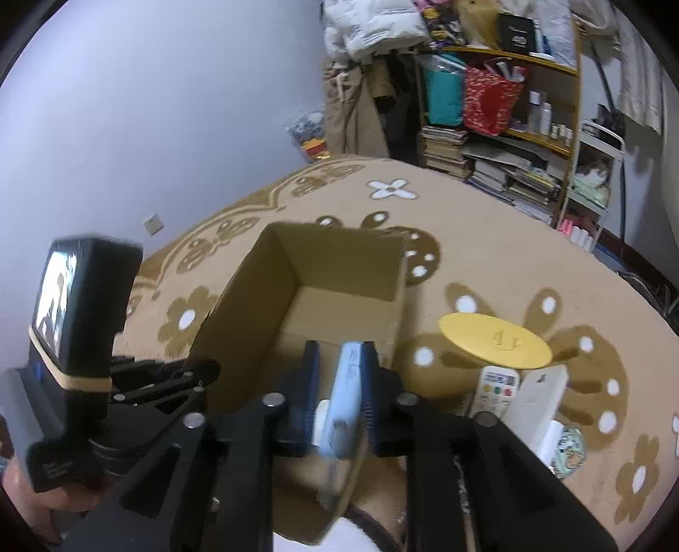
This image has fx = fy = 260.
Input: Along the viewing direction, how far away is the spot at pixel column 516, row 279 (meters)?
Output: It's 0.292 meters away.
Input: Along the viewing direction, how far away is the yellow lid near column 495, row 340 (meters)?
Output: It's 0.244 meters away.
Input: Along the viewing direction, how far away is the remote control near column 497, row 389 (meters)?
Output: It's 0.203 meters away.
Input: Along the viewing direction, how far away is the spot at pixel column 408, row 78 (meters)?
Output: It's 0.955 meters away.
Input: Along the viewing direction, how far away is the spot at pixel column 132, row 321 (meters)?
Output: It's 0.369 meters away.
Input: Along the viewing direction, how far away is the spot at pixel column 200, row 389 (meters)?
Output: It's 0.137 meters away.
